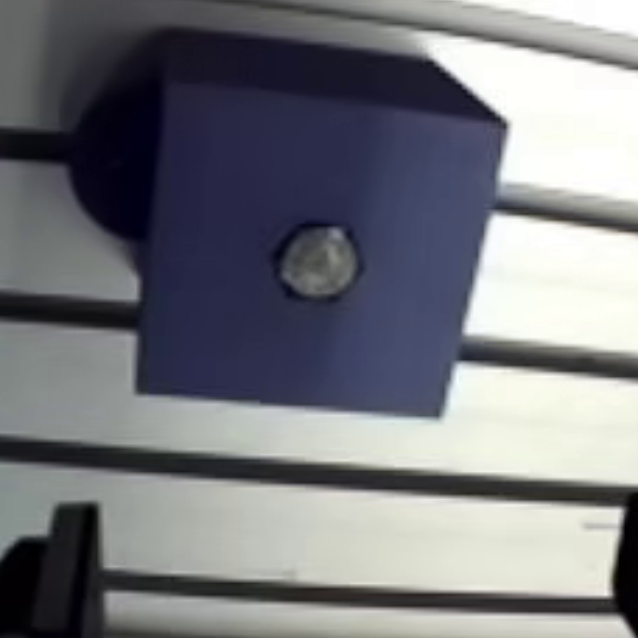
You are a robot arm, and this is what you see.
Query: How wide should I open the fingers to get around the small bright metal bolt at [317, 261]? Use centimeters. Use a full sentence.
Result: To fit around the small bright metal bolt at [317, 261], the fingers should spread 1.8 centimetres.
Query: distance from the dark blue cube at [317, 138] to the small bright metal bolt at [317, 261]? Use centimeters. Use a full sentence.
Result: The direct distance between the dark blue cube at [317, 138] and the small bright metal bolt at [317, 261] works out to 2.8 centimetres.
